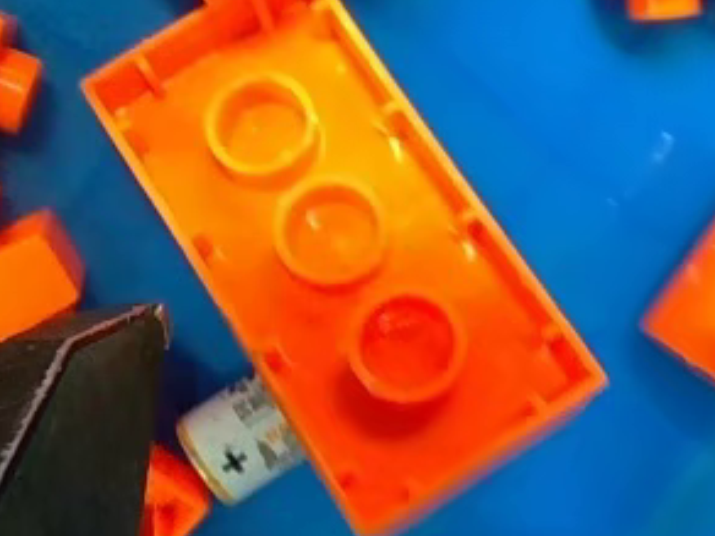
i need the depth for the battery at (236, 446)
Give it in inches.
4.8 in.
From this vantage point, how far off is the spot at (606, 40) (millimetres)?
134 mm.
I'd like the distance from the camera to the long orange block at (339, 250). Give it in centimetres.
11.0 cm.
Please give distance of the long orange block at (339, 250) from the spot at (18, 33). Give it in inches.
1.9 in.
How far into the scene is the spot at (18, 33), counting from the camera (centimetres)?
11.9 cm.
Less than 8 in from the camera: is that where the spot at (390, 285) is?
Yes.
